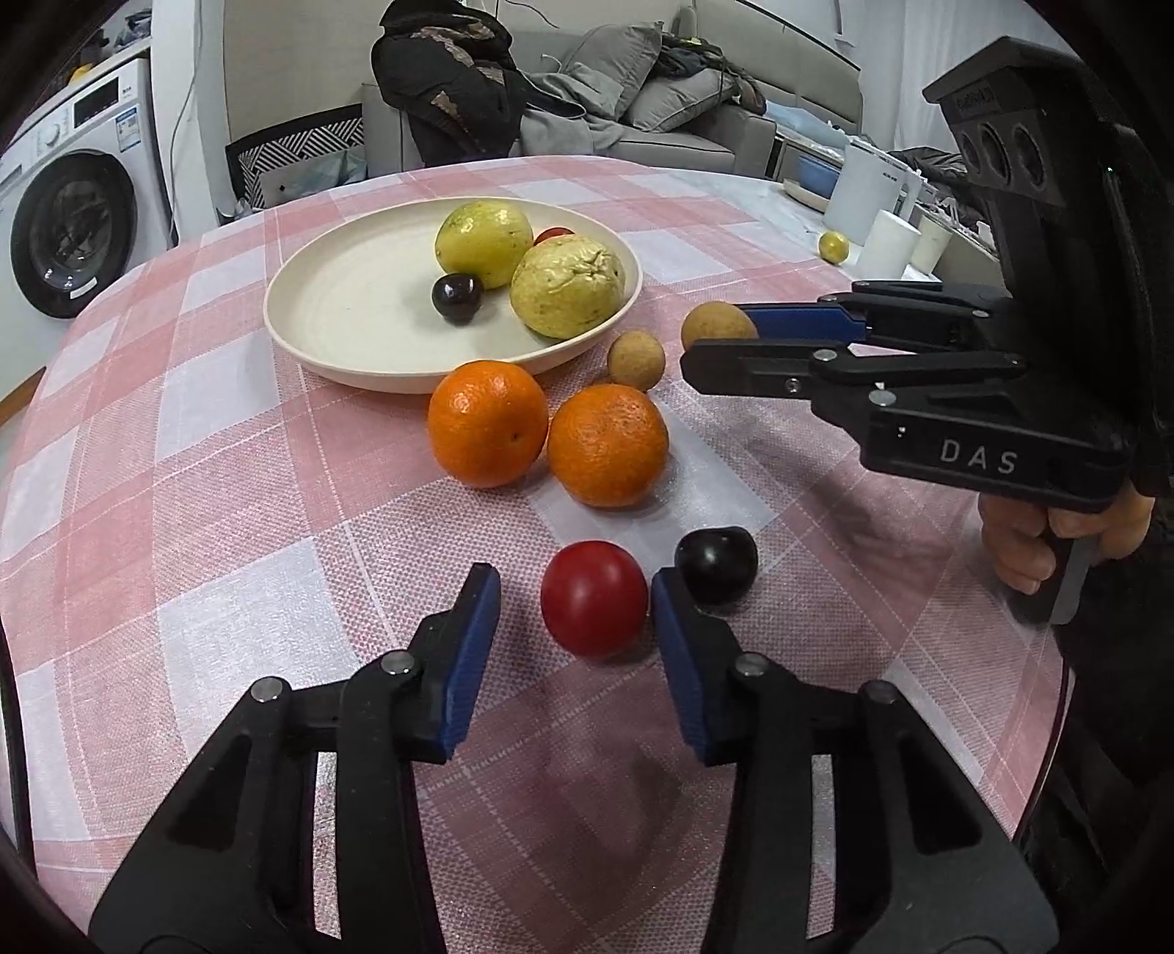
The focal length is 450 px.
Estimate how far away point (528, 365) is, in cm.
19.4
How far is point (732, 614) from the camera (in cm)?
15.7
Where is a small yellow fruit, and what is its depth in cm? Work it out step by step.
Pixel: (633, 356)
Edge pixels: (609, 350), (664, 367)
Size in the image = √((664 - 609)² + (367 - 350)²) = 58 px
Physical size ≈ 2.8 cm
Depth = focal length × physical size / size in the image = 450 × 2.8 / 58 = 21.7 cm
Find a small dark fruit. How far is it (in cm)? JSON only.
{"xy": [458, 293], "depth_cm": 23.4}
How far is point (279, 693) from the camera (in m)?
0.064
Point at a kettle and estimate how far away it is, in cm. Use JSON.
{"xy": [870, 183], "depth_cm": 75.9}
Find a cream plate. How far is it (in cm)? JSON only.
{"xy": [348, 306], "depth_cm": 25.4}
